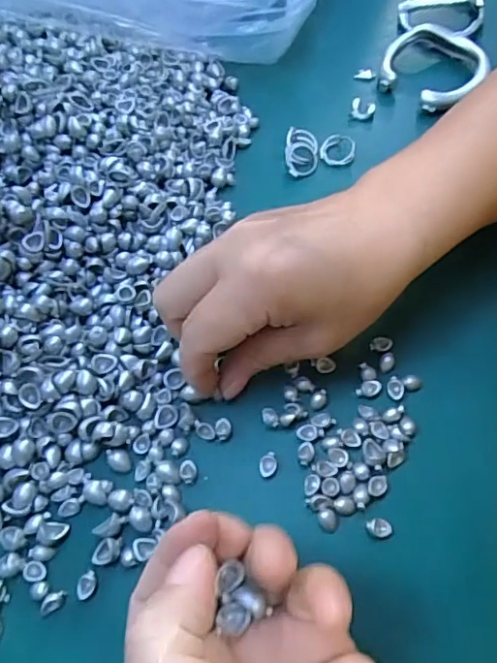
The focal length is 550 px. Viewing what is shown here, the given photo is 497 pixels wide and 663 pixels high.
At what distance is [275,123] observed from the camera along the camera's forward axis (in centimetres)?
36.0

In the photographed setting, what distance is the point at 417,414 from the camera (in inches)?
10.17

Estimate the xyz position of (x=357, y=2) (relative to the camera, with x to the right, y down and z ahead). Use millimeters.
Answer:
(83, -250, 411)

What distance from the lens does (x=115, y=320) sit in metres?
0.288

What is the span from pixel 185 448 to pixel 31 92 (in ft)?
0.754

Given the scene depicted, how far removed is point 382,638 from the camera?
8.54 inches

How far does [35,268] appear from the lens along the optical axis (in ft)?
0.954

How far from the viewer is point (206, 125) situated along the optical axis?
0.348m

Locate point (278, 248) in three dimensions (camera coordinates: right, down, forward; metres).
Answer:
(0.012, -0.033, 0.218)

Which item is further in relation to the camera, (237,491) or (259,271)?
(237,491)

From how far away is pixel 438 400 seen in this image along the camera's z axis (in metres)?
0.261

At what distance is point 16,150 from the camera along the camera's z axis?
31.5cm

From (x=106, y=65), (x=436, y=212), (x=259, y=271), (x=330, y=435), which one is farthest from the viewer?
(x=106, y=65)

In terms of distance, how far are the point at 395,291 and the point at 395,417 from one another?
0.200ft

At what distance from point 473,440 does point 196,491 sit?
0.128 m

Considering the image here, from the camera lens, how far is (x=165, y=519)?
0.796 feet

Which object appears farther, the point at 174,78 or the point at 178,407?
the point at 174,78

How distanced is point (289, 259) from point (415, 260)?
59 millimetres

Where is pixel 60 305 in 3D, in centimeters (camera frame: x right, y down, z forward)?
(-9.9, -1.4, 28.6)

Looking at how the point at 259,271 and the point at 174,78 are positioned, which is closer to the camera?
the point at 259,271

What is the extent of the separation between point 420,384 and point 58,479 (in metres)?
0.176

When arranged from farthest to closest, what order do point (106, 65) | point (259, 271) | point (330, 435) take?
point (106, 65) > point (330, 435) > point (259, 271)
